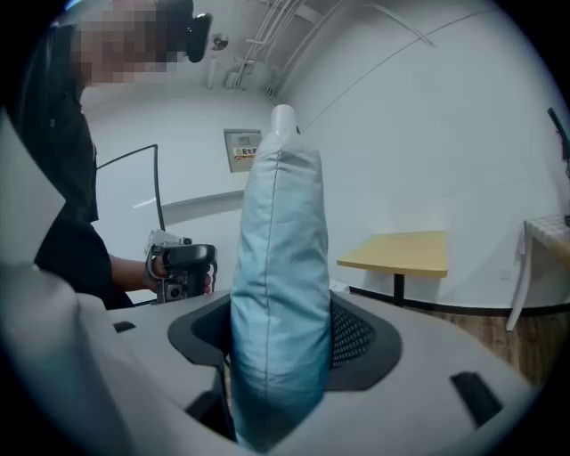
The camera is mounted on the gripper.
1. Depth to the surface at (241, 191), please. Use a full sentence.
From where the picture was taken, the surface at (241, 191) is about 1.34 metres away.
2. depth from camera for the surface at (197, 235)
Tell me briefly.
The surface at (197, 235) sits 1.16 metres from the camera.
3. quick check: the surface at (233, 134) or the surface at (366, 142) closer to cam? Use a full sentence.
Between the surface at (233, 134) and the surface at (366, 142), the one more in the foreground is the surface at (366, 142).
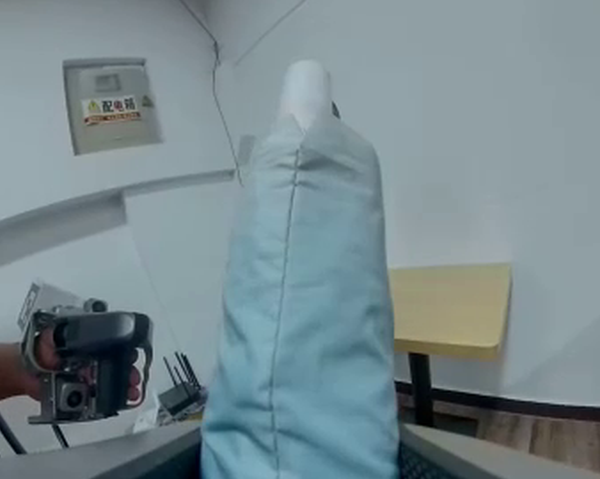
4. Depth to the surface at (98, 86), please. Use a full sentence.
From where the picture was taken, the surface at (98, 86) is about 1.20 metres away.
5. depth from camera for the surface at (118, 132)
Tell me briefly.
The surface at (118, 132) sits 1.26 metres from the camera.
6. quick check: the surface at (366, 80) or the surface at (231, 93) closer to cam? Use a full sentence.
Between the surface at (366, 80) and the surface at (231, 93), the one more in the foreground is the surface at (366, 80).
